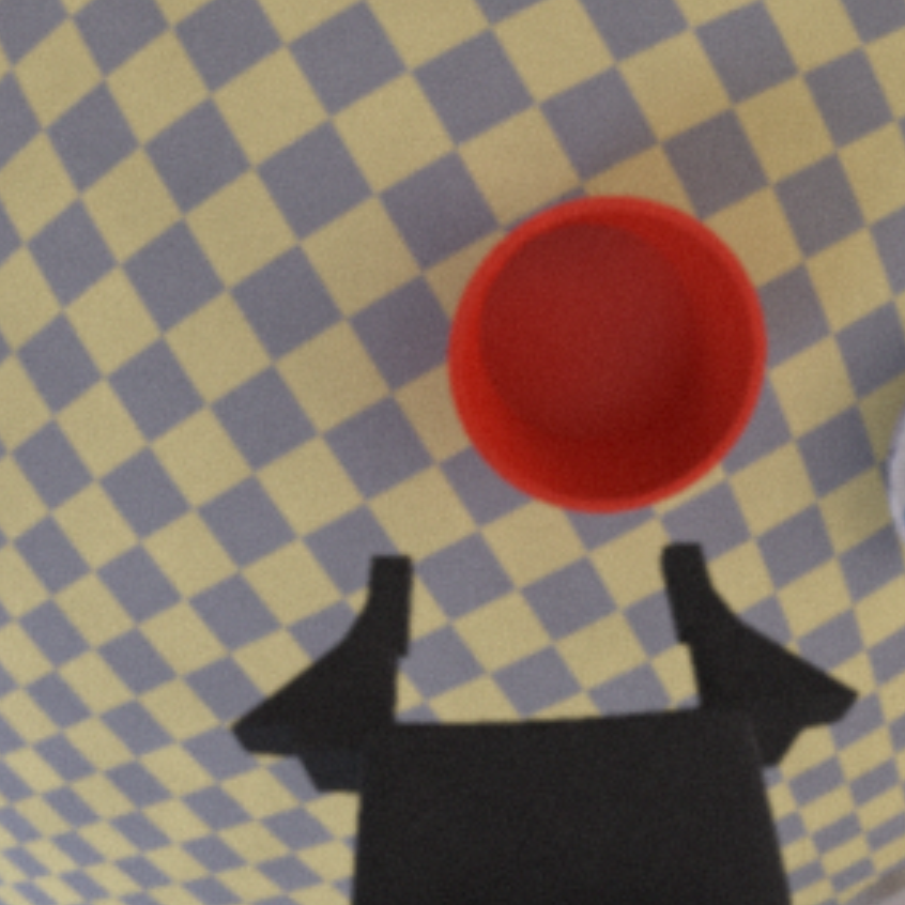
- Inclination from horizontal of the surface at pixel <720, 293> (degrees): 82
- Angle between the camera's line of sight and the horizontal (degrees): 70
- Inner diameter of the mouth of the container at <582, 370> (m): 0.09
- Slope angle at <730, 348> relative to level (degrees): 83
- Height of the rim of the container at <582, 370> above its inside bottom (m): 0.04
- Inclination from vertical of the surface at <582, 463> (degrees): 8
